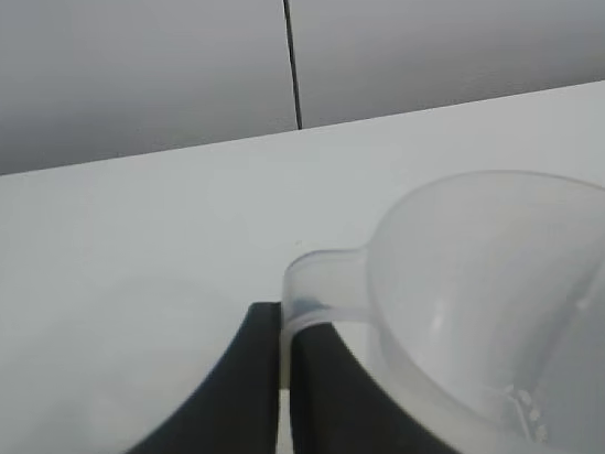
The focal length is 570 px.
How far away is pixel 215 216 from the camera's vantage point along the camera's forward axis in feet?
1.164

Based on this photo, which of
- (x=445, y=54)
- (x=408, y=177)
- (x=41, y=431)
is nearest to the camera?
(x=41, y=431)

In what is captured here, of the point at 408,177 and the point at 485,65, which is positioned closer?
the point at 408,177

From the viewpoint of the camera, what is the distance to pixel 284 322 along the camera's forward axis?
0.355 ft

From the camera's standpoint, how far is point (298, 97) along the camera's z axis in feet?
1.695

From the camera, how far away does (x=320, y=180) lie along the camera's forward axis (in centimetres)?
37.2

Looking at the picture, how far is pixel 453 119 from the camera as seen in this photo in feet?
1.343

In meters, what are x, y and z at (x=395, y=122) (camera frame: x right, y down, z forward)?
(0.067, -0.076, 0.413)

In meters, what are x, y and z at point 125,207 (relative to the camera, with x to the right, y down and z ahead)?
(-0.117, -0.013, 0.372)

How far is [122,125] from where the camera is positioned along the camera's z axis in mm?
498

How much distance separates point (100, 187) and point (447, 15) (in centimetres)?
31.8

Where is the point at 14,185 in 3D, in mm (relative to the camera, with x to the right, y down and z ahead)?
(-205, -29, 400)

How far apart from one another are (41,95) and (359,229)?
0.993 feet

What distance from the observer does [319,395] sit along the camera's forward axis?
0.083 meters

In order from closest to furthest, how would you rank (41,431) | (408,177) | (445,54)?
(41,431) < (408,177) < (445,54)

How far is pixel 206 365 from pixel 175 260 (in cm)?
7.7

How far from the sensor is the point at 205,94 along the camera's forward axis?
19.33 inches

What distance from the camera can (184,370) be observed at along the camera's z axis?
273mm

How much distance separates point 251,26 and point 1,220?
0.239 meters

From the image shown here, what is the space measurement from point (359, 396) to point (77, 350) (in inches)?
9.46

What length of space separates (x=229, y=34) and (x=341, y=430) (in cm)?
43.0

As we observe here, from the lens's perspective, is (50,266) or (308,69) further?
(308,69)

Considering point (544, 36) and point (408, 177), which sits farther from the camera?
point (544, 36)
